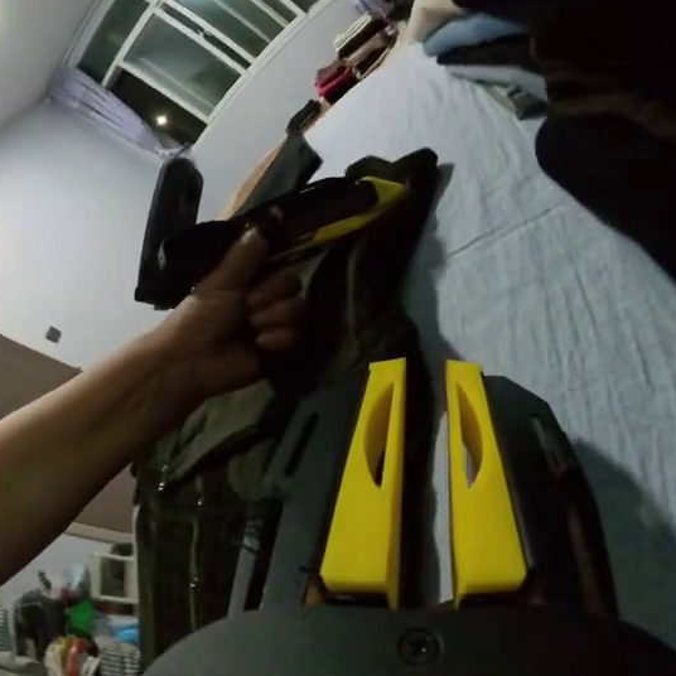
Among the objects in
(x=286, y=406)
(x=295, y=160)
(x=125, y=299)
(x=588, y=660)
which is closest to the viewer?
(x=588, y=660)

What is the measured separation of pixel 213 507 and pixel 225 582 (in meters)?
0.08

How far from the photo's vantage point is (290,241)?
23.1 cm

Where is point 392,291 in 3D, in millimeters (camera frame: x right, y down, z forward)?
(38, -33, 250)

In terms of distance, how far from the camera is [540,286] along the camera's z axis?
0.552ft

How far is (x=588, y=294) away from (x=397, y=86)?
1.721 feet

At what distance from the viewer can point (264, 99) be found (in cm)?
283.2

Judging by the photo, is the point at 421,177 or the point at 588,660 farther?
the point at 421,177

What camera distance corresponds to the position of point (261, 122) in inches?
118.27

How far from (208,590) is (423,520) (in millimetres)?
289

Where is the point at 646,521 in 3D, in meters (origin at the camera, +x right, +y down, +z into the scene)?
(0.117, 0.071, 0.087)

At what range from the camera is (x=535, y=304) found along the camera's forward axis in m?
0.17

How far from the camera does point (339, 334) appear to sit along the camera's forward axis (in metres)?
0.24

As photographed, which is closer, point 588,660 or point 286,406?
point 588,660

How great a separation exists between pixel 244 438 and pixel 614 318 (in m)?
0.30

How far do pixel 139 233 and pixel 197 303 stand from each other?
333.6 cm

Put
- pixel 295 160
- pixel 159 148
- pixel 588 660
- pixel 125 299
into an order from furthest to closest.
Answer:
pixel 159 148, pixel 125 299, pixel 295 160, pixel 588 660

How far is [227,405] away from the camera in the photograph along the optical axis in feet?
1.23

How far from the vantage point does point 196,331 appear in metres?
0.22

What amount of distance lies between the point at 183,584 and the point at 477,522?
0.47 meters

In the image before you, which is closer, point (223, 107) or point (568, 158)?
point (568, 158)

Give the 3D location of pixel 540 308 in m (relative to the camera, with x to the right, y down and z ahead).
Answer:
(0.105, -0.018, 0.164)

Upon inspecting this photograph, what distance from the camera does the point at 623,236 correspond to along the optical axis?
0.456ft
